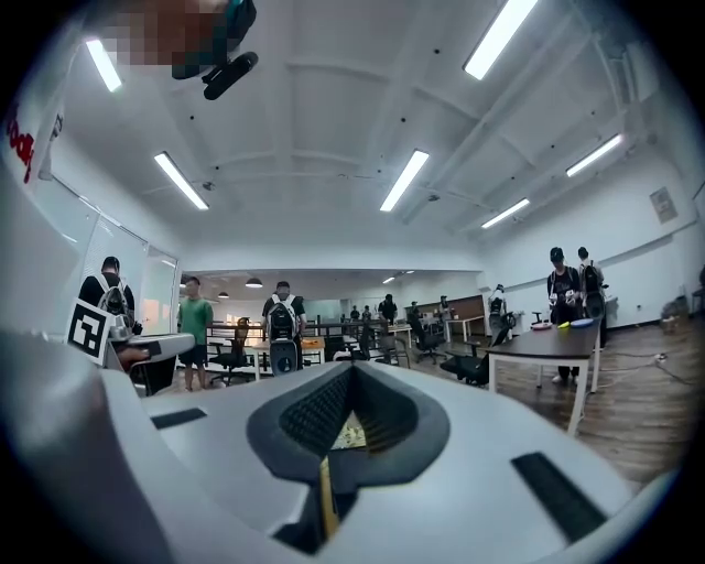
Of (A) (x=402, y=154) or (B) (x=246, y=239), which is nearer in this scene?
(A) (x=402, y=154)

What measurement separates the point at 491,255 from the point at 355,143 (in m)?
4.477

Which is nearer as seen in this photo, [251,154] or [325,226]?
[251,154]

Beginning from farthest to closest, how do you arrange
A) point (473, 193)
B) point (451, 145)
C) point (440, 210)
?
point (440, 210) > point (473, 193) > point (451, 145)

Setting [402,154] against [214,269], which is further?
[214,269]

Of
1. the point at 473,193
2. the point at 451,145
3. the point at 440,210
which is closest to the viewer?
the point at 451,145

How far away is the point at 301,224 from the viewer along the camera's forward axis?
11.395ft

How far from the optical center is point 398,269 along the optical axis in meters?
3.693

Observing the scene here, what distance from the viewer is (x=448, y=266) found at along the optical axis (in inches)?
156.77

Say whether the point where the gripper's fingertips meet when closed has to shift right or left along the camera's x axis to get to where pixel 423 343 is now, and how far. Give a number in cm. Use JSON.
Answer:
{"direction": "right", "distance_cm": 147.3}

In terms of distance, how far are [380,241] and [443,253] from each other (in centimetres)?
178.9

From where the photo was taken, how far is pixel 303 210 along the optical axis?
3.545m

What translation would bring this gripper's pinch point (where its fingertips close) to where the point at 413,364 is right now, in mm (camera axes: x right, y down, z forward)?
(1304, 1688, 2982)

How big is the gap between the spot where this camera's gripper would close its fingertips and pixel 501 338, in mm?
1869

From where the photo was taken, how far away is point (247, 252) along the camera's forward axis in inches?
122.81

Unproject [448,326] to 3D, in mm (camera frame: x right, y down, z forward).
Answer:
(3058, 1465, 4636)

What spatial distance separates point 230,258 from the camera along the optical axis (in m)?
3.021

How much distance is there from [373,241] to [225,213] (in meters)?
3.548

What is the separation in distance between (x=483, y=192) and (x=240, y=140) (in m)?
4.602

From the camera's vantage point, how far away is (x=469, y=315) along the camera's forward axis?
455.0cm

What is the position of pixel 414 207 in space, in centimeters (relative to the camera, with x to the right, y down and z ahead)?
(144.2, -162.0, 343.3)

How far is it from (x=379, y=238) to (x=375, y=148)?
6.365ft

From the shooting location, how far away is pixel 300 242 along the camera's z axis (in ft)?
11.104

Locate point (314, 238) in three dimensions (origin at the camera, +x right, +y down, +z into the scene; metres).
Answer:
(-0.774, -0.883, 3.466)

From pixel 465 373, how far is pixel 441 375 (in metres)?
1.083

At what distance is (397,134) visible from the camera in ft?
6.461

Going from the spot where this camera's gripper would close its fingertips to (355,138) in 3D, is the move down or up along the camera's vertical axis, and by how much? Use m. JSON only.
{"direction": "up", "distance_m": 2.204}
